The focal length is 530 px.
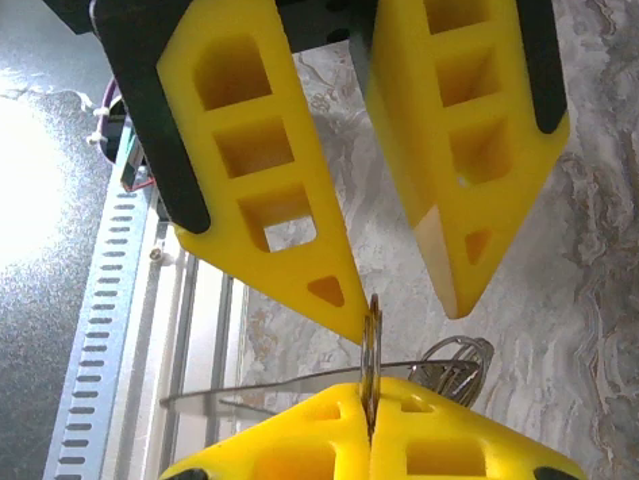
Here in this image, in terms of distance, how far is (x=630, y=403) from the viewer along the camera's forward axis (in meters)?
0.36

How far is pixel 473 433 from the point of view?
72 millimetres

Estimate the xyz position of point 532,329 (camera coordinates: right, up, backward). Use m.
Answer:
(0.161, -0.067, -0.389)

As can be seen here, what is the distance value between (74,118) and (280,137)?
1.579 ft

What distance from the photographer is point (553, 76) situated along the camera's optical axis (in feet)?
0.27

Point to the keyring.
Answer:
(372, 345)

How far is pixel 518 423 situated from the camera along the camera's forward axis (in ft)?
1.20

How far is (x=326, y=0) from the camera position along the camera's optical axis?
12.0 cm

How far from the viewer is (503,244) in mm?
89

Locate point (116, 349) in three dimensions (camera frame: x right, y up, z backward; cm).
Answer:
(-15.2, -8.2, -41.6)

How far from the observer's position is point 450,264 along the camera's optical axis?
8.9 cm

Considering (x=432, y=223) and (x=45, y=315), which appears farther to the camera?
(x=45, y=315)

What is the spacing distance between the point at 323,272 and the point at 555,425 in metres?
0.34

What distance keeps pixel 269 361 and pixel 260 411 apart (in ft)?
0.12

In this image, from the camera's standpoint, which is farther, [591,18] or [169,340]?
[591,18]

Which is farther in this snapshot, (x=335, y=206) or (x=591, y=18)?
(x=591, y=18)

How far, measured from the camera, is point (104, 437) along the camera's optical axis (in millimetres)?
391

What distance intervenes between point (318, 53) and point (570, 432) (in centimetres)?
39.5
